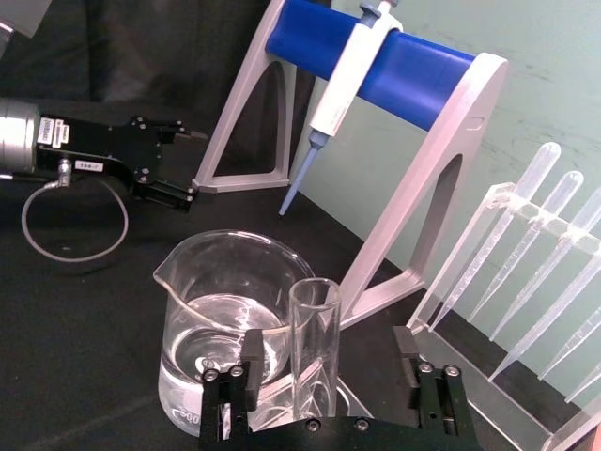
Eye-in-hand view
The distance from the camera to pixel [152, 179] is 32.5 cm.
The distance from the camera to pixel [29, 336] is 28.3 cm.
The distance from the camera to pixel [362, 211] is 90.5 cm.
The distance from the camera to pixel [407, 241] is 82.7 cm.
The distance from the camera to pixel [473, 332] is 43.9 cm.
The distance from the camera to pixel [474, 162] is 69.3 cm.
